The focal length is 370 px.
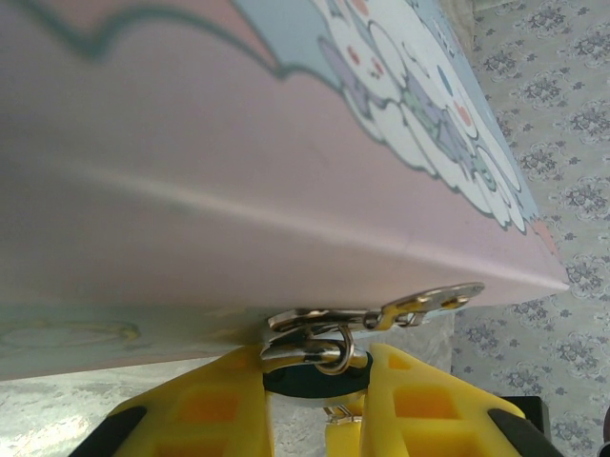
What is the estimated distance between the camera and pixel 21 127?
2.7 centimetres

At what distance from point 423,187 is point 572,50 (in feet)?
2.282

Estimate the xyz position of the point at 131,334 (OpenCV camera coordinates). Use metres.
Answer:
(-0.031, 0.019, 0.066)

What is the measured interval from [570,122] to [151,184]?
0.691m

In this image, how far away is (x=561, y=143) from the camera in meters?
0.562

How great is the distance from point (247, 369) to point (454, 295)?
0.048m

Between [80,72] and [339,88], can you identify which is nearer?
[80,72]

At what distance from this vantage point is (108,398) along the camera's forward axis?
14.0cm

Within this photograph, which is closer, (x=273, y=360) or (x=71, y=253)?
(x=71, y=253)

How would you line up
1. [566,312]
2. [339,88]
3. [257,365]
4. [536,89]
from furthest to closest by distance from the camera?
[536,89], [566,312], [257,365], [339,88]

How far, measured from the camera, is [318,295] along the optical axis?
0.203ft

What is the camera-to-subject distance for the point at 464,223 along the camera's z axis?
7.1 cm

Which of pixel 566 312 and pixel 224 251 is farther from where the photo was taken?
pixel 566 312

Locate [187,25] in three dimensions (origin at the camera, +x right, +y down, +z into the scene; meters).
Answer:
(-0.012, -0.022, 0.040)

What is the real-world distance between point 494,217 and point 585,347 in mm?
579

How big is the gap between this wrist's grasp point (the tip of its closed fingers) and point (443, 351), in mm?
537

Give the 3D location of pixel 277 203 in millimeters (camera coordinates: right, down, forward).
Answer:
(-3, -3, 39)

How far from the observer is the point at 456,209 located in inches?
2.79

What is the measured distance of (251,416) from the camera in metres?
0.061

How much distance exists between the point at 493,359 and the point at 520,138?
1.159 feet

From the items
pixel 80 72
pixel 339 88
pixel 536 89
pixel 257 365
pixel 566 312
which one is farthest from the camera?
pixel 536 89

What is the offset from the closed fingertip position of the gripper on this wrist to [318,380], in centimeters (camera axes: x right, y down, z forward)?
(0.1, -0.4, -1.8)

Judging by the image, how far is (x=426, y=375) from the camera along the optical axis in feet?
0.243

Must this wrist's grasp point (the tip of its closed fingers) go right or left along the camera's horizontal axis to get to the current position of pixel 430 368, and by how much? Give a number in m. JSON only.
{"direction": "right", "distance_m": 0.024}

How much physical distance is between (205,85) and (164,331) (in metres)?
0.047

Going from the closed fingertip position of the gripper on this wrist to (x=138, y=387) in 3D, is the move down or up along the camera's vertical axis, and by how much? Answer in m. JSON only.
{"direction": "down", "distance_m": 0.030}

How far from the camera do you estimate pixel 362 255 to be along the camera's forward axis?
0.167 ft
